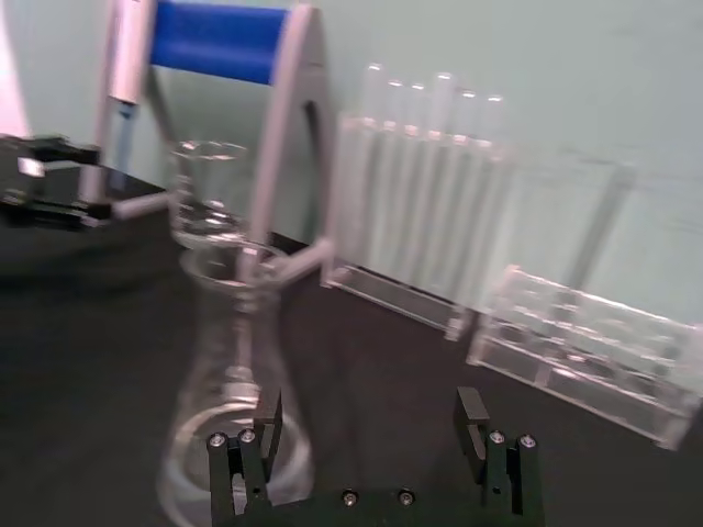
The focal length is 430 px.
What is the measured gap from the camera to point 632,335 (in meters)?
0.389

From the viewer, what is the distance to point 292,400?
1.068 ft

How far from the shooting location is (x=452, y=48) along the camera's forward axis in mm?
405

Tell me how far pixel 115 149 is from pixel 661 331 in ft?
2.034

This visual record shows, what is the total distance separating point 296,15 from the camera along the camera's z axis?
0.378m

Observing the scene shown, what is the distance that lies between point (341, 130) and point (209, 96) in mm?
285

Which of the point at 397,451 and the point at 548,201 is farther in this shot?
the point at 548,201

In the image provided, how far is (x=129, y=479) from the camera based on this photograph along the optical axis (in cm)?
25.4

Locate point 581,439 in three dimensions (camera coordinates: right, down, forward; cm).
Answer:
(17.5, 13.2, 32.2)

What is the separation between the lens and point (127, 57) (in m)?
0.467

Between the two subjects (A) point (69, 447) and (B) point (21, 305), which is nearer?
(A) point (69, 447)

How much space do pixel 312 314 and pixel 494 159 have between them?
0.757 feet

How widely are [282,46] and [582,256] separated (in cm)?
33.5

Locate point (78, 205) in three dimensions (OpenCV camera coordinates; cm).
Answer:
(-21.3, -4.6, 33.8)

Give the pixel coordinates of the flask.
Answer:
[236, 374]

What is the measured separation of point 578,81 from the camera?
14.07 inches

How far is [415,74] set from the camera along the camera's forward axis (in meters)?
0.433

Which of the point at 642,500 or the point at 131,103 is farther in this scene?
the point at 131,103
